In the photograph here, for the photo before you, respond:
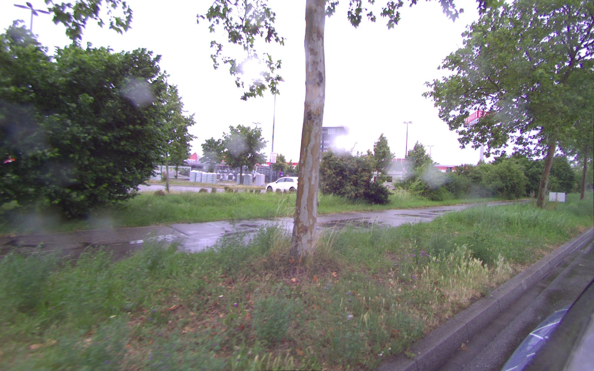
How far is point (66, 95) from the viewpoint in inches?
308

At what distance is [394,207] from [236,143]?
75.7 ft

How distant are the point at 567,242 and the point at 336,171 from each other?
11.2 m

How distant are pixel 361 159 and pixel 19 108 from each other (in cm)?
1456

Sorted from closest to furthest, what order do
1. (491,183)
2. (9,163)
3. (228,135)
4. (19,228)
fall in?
(19,228)
(9,163)
(491,183)
(228,135)

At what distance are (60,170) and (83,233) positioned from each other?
1.64 m

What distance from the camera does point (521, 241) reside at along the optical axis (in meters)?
7.22

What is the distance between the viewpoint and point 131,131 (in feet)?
27.1

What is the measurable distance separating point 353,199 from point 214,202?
295 inches

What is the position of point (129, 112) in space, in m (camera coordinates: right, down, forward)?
(-4.18, -1.71, 7.83)

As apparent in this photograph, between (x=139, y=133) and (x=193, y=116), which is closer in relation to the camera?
(x=139, y=133)

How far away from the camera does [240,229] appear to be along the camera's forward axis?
27.8 ft

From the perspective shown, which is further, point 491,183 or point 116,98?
point 491,183

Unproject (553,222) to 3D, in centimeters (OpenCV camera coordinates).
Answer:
(755, 113, 890)

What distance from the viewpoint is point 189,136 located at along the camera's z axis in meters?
18.1

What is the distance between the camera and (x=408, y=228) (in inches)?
323

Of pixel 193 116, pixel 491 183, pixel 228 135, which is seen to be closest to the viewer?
pixel 193 116

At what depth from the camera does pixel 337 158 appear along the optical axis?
57.2ft

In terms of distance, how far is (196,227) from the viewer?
336 inches

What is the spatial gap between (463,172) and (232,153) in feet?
79.8

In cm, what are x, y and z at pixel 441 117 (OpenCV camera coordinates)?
(676, -285, 1398)

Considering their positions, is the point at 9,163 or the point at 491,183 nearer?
the point at 9,163

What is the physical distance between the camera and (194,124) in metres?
18.2
